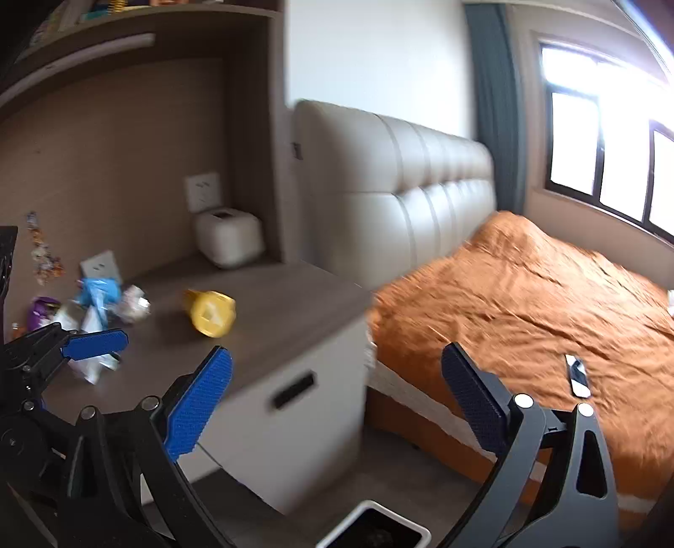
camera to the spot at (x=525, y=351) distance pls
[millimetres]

584 millimetres.

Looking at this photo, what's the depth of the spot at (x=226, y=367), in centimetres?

10.2 centimetres.

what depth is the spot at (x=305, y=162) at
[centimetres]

62.9 centimetres.

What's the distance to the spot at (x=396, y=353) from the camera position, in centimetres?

66.0 centimetres.

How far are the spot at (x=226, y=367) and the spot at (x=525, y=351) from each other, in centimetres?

78.8 centimetres.

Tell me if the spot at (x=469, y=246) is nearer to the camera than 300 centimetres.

Yep.

